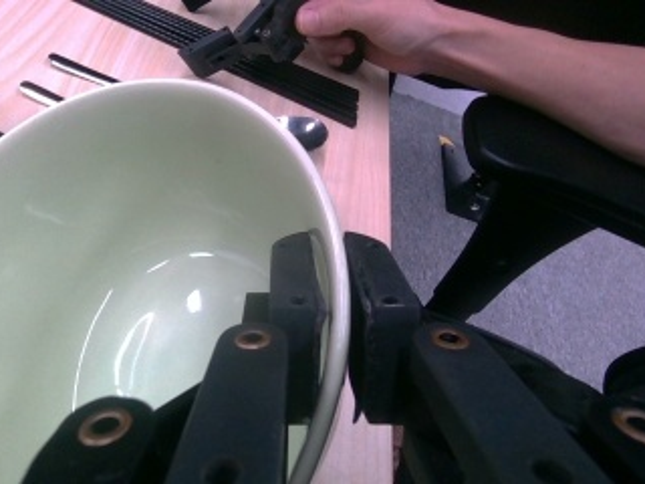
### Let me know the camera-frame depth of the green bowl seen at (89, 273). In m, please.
0.157 metres.

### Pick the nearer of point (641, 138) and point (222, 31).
The nearer one is point (222, 31).

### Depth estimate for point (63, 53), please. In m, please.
Estimated at 0.272 metres.

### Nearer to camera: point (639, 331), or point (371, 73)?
Point (371, 73).

